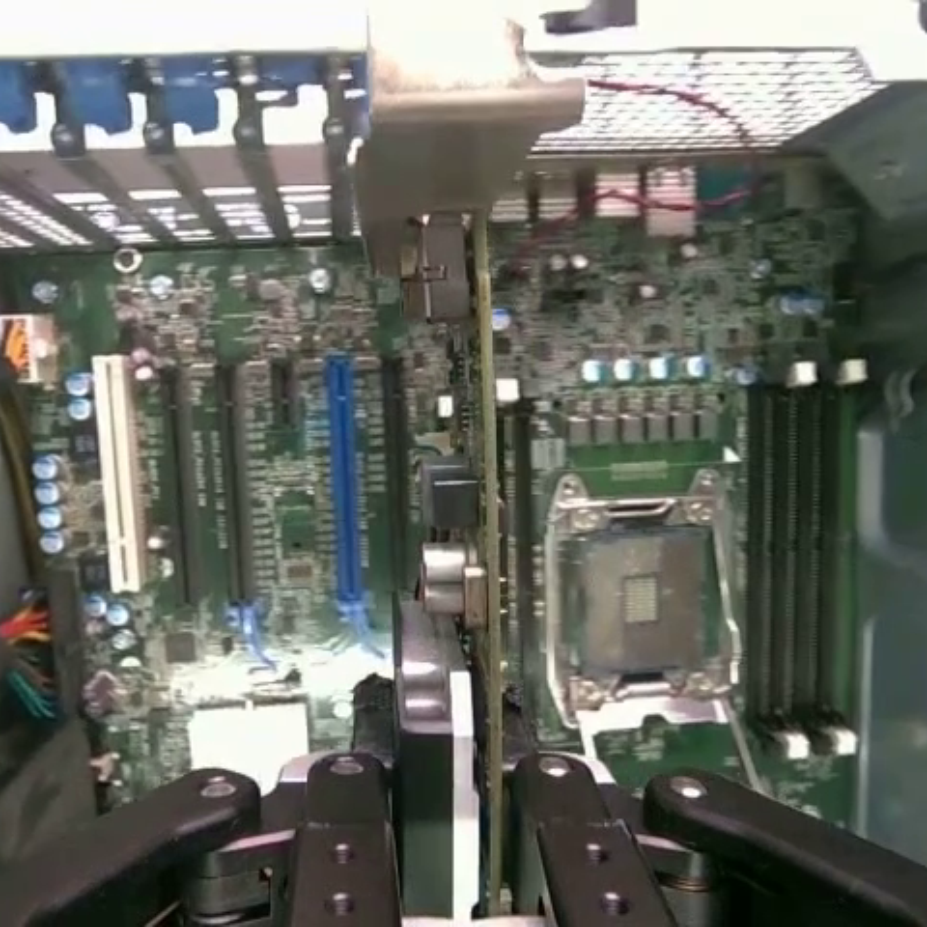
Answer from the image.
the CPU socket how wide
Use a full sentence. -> To grasp the CPU socket, the gripper must open about 76 millimeters.
